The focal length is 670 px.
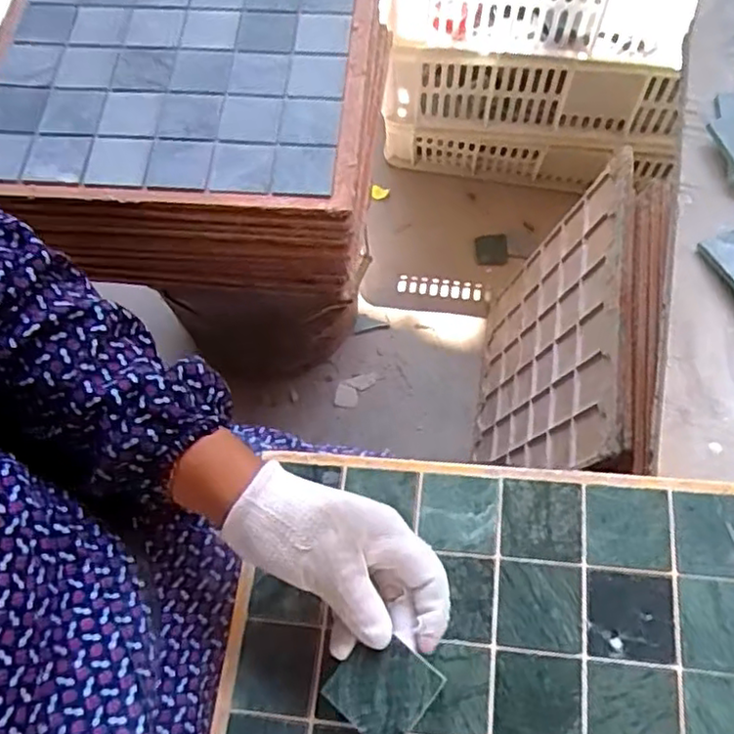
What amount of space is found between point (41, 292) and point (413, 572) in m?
0.258

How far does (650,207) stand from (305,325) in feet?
1.370

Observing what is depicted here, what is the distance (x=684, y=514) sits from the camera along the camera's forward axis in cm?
41.6

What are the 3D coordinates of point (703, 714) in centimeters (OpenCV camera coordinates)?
(18.8, 19.4, 36.8)

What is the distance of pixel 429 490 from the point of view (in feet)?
1.478

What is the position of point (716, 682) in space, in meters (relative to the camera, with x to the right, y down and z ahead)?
(0.199, 0.179, 0.374)

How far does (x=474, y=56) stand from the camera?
2.685ft

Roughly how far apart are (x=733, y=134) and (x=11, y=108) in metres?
0.587

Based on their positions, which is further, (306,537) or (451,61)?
(451,61)

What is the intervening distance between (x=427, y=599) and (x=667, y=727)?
0.499 ft

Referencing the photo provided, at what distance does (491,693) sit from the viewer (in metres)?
0.389

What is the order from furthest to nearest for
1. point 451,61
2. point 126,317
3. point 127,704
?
point 451,61, point 126,317, point 127,704

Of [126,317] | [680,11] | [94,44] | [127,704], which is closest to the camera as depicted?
[127,704]

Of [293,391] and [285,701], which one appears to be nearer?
[285,701]

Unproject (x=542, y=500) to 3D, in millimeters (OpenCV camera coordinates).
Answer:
(115, 87, 433)

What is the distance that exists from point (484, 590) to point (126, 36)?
0.542 m

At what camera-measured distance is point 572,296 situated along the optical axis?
0.737 meters

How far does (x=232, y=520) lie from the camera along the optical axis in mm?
358

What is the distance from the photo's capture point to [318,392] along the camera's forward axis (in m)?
1.006

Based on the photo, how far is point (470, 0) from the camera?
2.478 ft

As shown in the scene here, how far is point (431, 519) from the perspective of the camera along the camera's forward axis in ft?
1.450

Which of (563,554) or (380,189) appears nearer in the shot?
(563,554)

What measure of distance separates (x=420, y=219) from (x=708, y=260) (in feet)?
2.049
